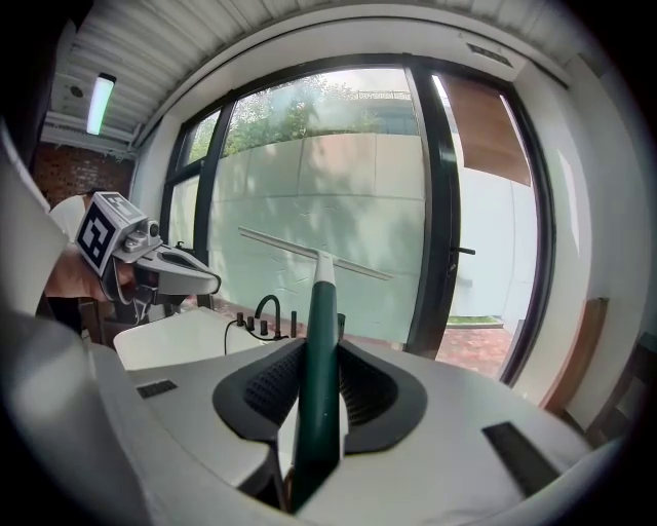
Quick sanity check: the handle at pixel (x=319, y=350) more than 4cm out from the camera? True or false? True.
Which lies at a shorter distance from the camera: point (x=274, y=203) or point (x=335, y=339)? Point (x=335, y=339) is closer to the camera.
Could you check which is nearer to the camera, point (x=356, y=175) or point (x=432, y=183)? point (x=432, y=183)
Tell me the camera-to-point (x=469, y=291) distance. It's 68.7cm away.
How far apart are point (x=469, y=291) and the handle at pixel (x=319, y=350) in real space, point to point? approx 99.5cm
